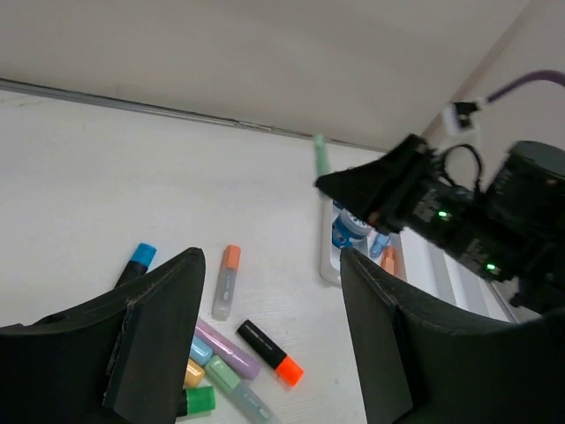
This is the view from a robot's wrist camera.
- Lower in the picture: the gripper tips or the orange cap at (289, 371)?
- The orange cap at (289, 371).
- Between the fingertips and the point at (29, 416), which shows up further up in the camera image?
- The fingertips.
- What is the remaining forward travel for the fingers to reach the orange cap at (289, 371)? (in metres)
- 0.04 m.
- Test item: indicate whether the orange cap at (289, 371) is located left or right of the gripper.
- Right.
